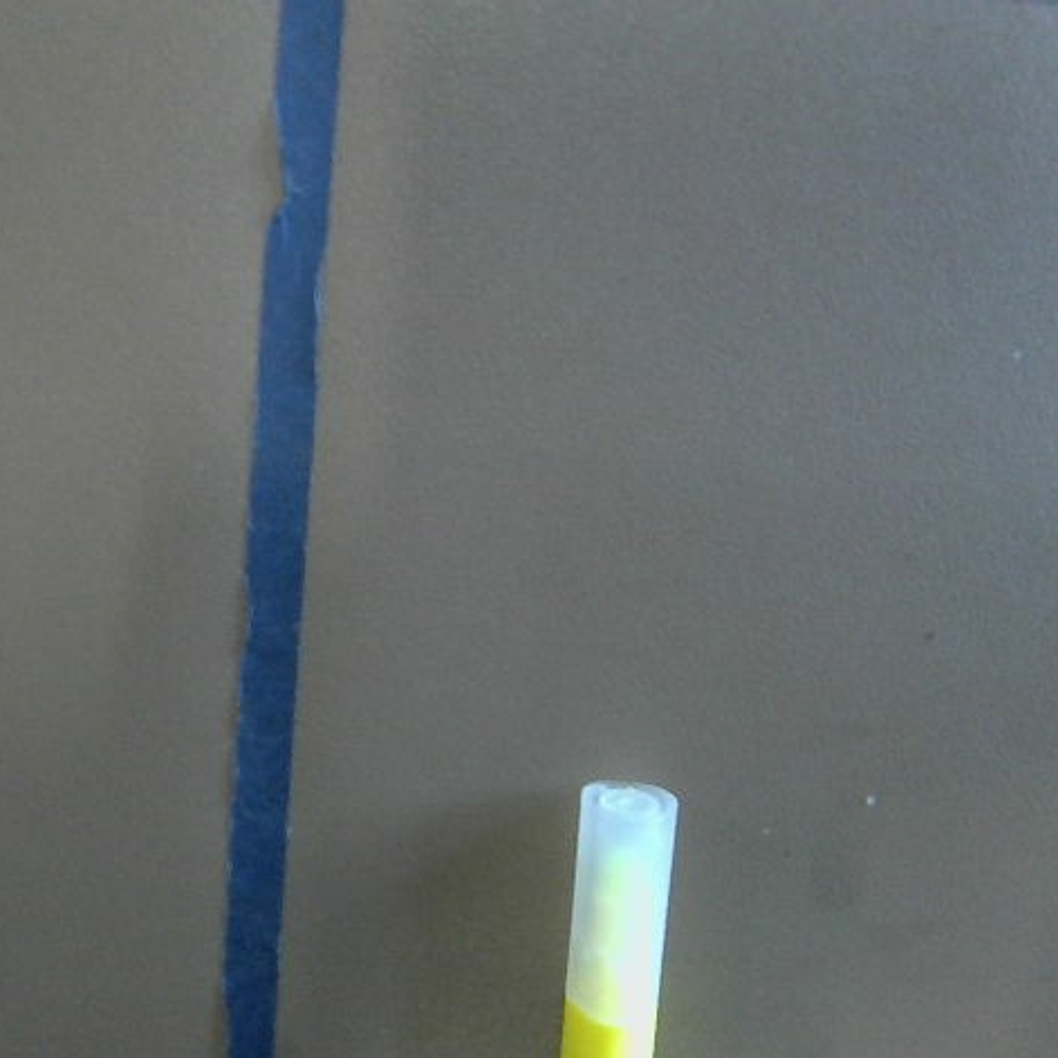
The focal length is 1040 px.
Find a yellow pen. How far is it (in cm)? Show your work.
Location: (626, 819)
Edges: (572, 927), (662, 934)
Span in the image = √((662 - 572)² + (934 - 927)²) = 90 px
Actual span ≈ 1.5 cm
Depth = focal length · actual span / span in the image = 1040 · 1.5 / 90 = 17.3 cm
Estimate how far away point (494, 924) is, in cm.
18.1
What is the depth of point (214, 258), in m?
0.168
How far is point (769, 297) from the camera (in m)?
0.166
